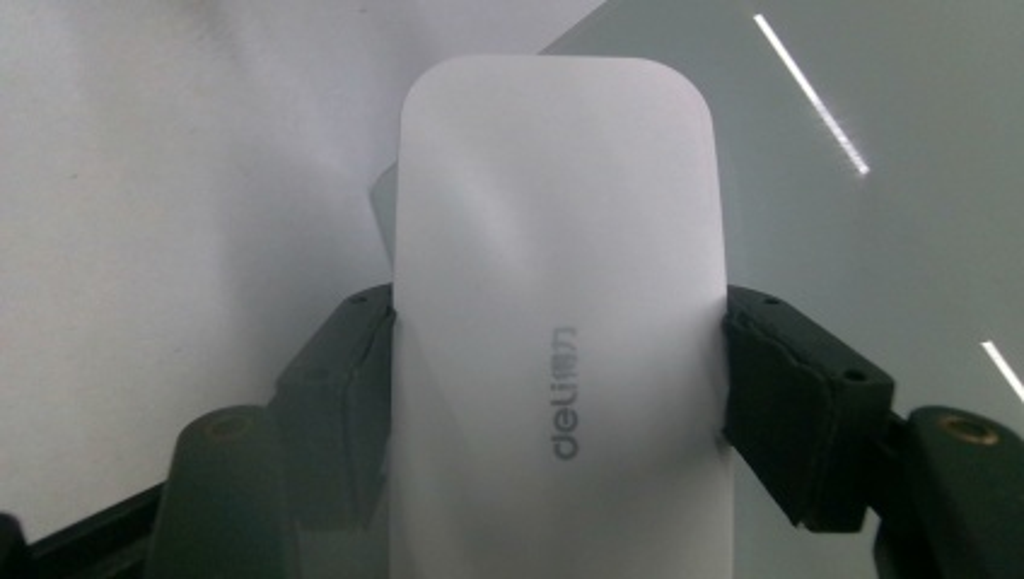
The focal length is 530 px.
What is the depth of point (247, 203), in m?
0.147
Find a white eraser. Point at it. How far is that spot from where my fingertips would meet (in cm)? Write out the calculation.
Where the fingertips would meet: pixel (552, 319), depth ~ 11.2 cm
White eraser: pixel (563, 471), depth ~ 7.5 cm
Ahead = object depth - fingertip depth = 7.5 - 11.2 = -3.7 cm
Right of the fingertips ~ -0.1 cm
Down from the fingertips ~ 2.0 cm
Straight-line distance = sqrt(ahead**2 + right**2 + down**2) = sqrt((-3.7)**2 + (-0.1)**2 + 2.0**2) = 4.2 cm
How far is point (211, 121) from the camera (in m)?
0.151
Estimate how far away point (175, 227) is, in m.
0.132
